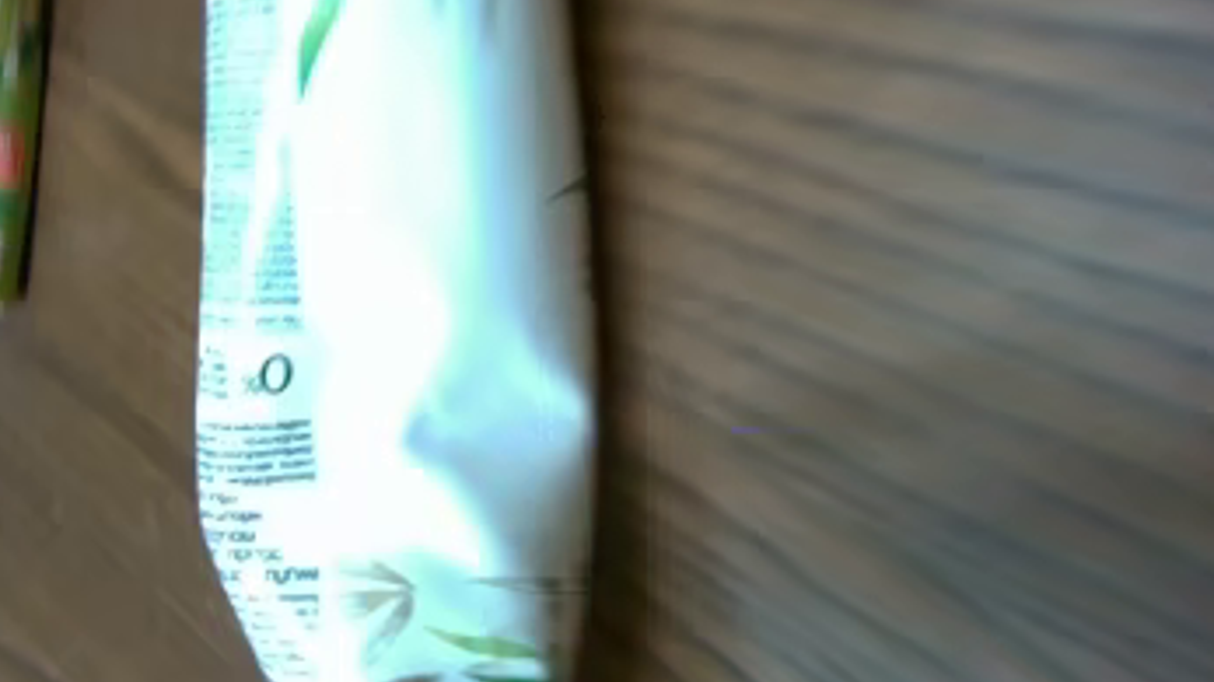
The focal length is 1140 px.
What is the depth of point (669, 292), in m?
0.19
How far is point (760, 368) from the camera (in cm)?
17.8
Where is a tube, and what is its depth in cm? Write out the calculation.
Pixel: (390, 400)
Endpoints: (201, 368), (589, 368)
Span in pixels = 589 - 201 = 388 px
True span ~ 6.1 cm
Depth = focal length * true span / span in pixels = 1140 * 6.1 / 388 = 17.9 cm
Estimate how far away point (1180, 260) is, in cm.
14.2
